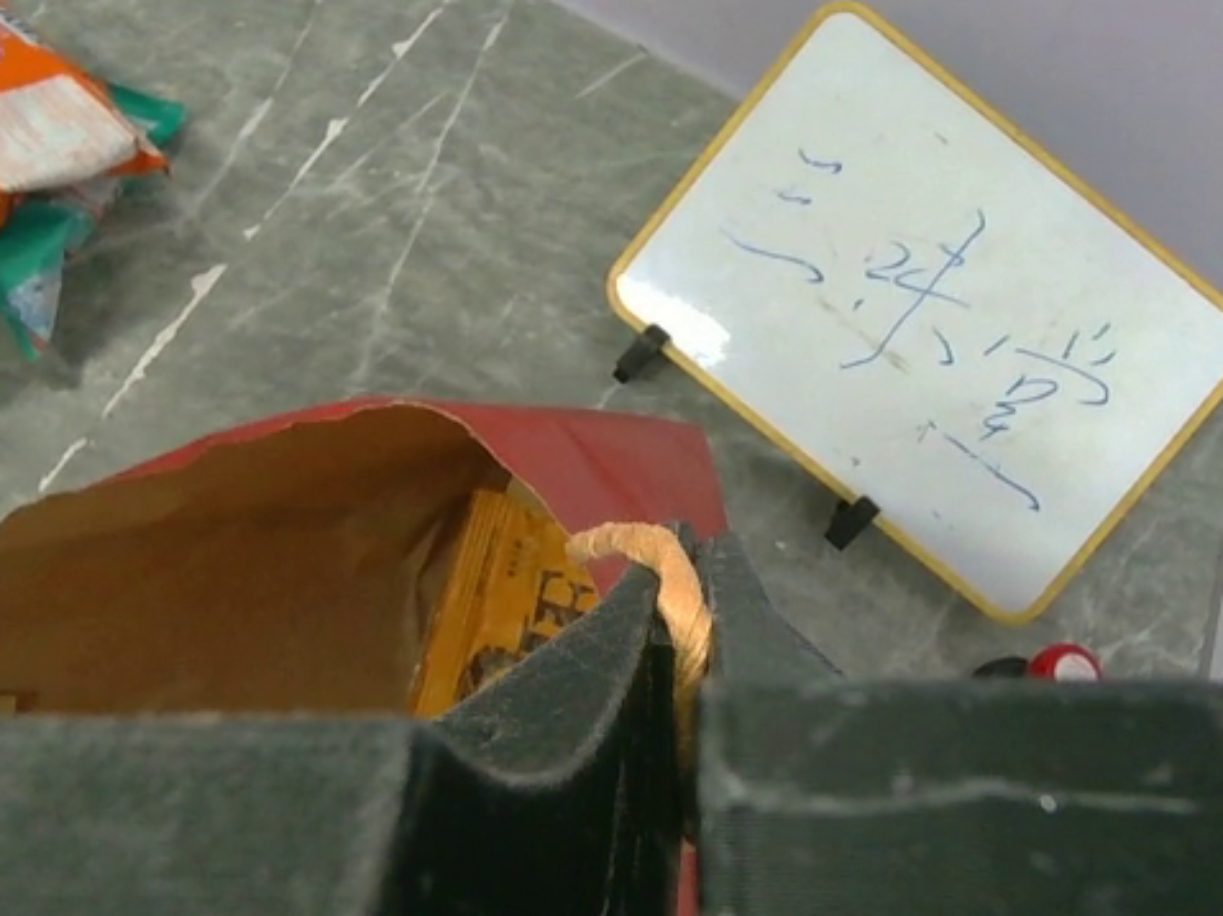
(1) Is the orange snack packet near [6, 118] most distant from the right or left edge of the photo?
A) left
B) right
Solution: B
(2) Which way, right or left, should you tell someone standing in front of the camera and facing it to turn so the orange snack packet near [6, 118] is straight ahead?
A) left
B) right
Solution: B
